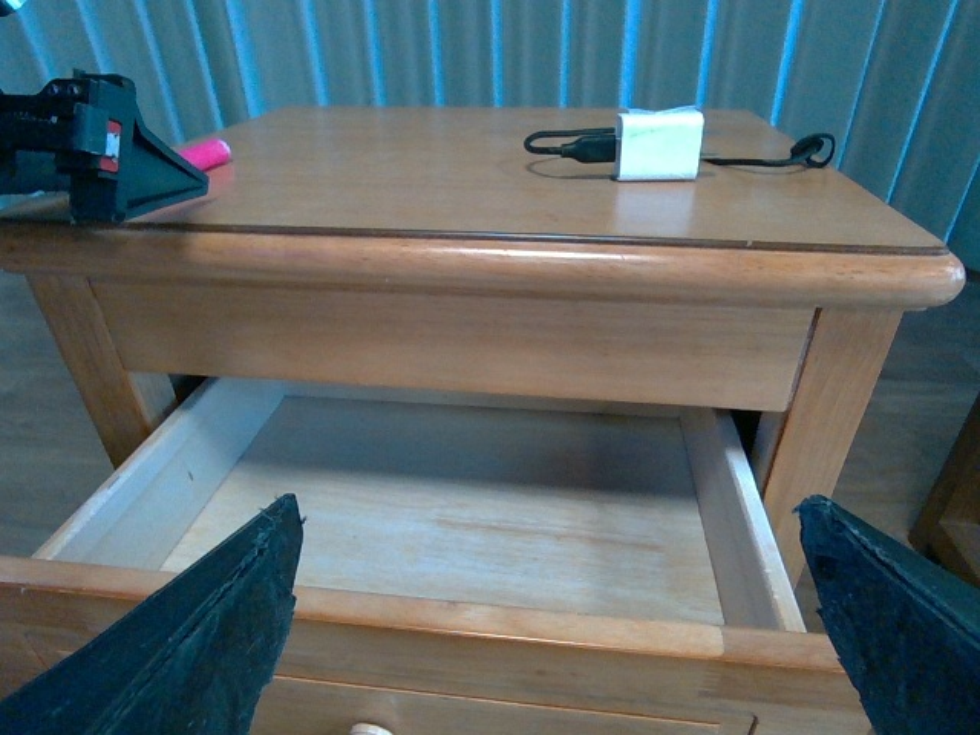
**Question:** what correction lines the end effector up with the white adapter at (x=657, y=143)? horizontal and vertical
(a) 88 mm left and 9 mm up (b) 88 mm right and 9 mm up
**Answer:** b

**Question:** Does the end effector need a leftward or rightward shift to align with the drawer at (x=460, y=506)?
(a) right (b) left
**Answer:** b

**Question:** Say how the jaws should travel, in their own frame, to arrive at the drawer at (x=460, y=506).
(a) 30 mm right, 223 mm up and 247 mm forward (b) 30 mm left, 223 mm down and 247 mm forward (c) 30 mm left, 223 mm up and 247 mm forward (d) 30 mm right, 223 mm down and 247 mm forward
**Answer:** b

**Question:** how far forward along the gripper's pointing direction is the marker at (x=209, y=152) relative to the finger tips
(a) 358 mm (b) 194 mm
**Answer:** a

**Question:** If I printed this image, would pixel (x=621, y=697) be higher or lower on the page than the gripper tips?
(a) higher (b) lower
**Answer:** b

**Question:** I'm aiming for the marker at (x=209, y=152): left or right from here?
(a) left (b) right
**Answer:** a

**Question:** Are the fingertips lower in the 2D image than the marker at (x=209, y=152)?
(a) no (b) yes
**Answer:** b

